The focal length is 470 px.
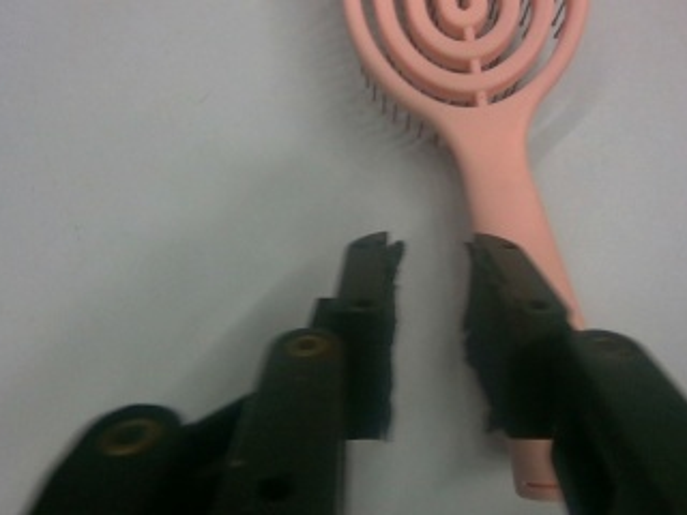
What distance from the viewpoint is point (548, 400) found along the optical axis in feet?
0.246

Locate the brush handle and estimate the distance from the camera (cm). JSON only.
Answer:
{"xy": [501, 181], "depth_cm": 13.3}

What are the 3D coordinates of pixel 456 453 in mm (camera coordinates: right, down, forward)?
(36, 62, 144)

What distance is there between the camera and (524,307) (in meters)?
0.076

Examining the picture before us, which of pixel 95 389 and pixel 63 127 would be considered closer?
pixel 95 389

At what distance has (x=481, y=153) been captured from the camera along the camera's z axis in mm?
136

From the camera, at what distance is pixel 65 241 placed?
17.3 cm

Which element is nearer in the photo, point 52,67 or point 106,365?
point 106,365

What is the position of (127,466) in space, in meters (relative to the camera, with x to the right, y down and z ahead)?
(-0.025, 0.024, 0.057)

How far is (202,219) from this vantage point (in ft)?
0.553

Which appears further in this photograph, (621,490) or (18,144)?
(18,144)

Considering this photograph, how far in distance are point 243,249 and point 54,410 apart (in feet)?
0.265

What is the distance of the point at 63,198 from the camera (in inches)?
6.95

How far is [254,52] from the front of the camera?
0.179 m

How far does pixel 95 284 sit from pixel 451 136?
0.130m

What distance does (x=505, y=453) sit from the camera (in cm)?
14.2

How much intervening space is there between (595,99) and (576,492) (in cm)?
14.2

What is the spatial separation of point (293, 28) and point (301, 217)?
0.075 m
